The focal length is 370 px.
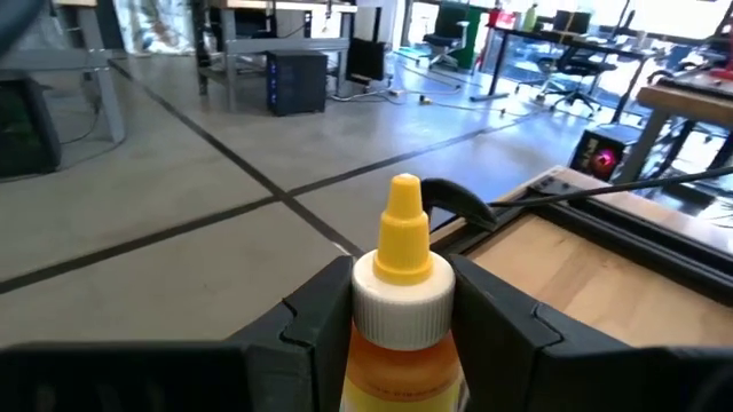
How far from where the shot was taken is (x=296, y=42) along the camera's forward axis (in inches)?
116.20

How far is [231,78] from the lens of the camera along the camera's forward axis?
2850 mm

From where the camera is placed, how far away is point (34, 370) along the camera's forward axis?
0.04m

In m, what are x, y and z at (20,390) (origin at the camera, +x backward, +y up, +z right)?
(-0.035, -0.017, -0.033)

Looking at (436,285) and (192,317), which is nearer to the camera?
(436,285)

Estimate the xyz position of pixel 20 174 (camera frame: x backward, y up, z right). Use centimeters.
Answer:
(-190.1, 18.2, -180.7)

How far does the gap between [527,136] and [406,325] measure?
340.2 centimetres

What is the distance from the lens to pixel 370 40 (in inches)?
140.24

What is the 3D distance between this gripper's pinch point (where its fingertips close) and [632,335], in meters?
0.28

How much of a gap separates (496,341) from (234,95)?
10.472ft

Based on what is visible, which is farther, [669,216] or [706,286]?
[669,216]

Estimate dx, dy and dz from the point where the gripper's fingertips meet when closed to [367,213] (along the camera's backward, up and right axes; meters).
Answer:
(-1.790, -0.001, -0.019)

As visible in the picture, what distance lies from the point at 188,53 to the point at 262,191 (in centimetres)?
333.5

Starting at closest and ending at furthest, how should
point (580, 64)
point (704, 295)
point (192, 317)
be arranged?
point (704, 295), point (192, 317), point (580, 64)

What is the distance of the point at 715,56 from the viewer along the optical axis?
199.3 cm

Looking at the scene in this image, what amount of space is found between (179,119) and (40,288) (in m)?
1.75

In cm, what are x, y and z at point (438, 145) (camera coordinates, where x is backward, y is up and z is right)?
(-275.4, 47.2, 51.4)

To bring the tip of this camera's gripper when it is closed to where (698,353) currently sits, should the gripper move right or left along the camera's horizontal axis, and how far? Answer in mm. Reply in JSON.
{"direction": "right", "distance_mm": 21}

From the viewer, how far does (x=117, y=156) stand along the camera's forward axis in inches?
85.81

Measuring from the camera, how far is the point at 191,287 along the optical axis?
1359 mm

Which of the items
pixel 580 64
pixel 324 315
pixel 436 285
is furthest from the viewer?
pixel 580 64

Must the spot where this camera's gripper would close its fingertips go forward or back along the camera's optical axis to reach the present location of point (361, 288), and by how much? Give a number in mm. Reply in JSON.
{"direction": "back", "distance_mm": 20}

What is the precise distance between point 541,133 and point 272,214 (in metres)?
2.58

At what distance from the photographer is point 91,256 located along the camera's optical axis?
145.8 centimetres

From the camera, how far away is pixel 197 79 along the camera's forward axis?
3585mm

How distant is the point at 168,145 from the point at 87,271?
3.897 feet
